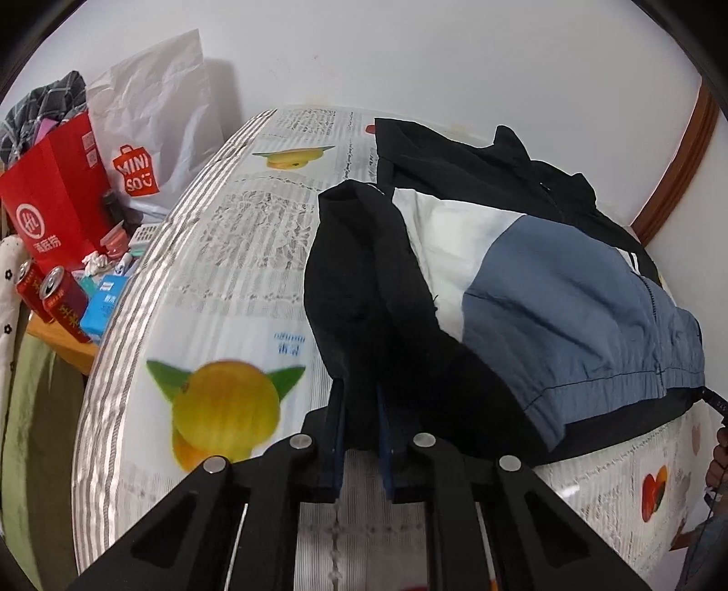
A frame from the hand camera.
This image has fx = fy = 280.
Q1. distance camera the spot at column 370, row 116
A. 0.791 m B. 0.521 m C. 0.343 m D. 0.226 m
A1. C

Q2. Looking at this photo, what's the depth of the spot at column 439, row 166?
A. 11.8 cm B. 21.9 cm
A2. B

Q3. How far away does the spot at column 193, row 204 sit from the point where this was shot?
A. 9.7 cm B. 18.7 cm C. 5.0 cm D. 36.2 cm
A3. B

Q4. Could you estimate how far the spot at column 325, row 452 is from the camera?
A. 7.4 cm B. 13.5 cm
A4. A

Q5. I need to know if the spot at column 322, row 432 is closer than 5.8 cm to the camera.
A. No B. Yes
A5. A

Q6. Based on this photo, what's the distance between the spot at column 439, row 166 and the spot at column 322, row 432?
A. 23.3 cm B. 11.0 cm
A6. A

